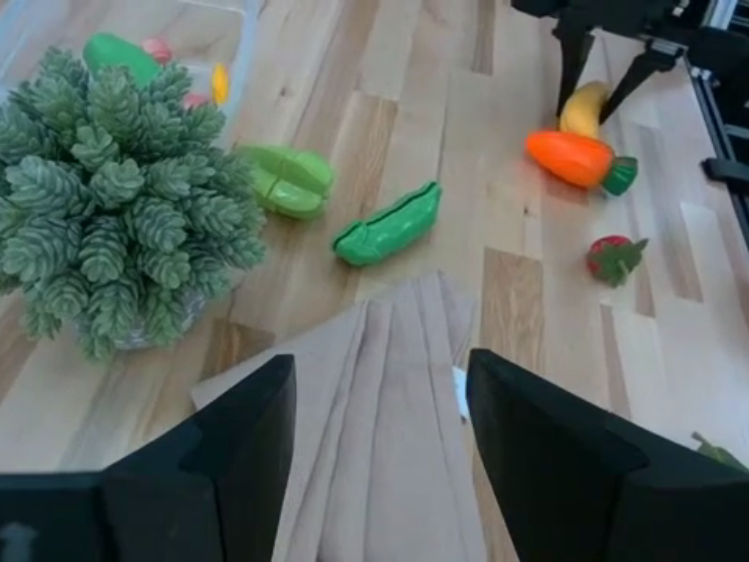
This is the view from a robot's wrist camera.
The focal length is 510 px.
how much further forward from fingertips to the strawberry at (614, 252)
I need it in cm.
About 25.7 cm, forward only.

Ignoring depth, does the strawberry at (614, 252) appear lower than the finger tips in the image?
No.

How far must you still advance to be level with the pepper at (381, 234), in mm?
Around 238 mm forward.

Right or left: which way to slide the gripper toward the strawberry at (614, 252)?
For the strawberry at (614, 252), it's right.

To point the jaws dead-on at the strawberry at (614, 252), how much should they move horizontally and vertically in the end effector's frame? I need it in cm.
The gripper should go 19.3 cm right and 4.6 cm down.

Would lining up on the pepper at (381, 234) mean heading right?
yes

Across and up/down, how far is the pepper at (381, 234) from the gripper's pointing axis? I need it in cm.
To center the pepper at (381, 234) on the tool axis, the gripper moves 2.2 cm right and 2.9 cm down.

